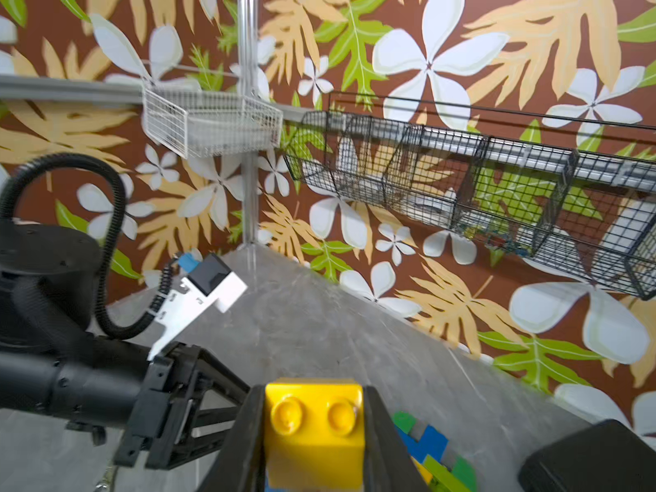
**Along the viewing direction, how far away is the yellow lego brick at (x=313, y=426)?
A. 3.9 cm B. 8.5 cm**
B. 8.5 cm

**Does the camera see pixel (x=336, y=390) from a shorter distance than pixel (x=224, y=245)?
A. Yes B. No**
A. Yes

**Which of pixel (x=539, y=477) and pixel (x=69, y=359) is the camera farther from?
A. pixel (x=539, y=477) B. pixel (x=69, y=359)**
A. pixel (x=539, y=477)

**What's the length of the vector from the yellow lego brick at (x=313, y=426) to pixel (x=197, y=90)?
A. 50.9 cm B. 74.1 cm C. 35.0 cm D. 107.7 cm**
B. 74.1 cm

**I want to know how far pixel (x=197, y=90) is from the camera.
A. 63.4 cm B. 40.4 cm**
A. 63.4 cm

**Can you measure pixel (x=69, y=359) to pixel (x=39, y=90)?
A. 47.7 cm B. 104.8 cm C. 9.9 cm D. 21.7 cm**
A. 47.7 cm

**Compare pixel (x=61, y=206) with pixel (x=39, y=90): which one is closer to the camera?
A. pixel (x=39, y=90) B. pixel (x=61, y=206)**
A. pixel (x=39, y=90)

